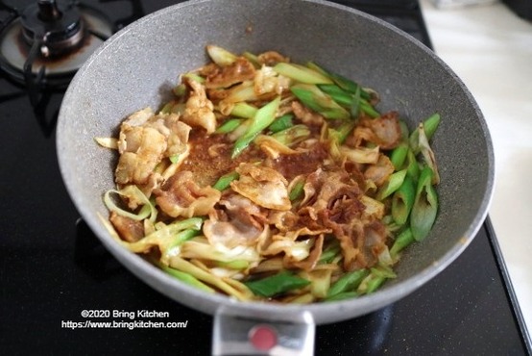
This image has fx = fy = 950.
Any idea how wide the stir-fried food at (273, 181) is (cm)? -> 19.8 centimeters
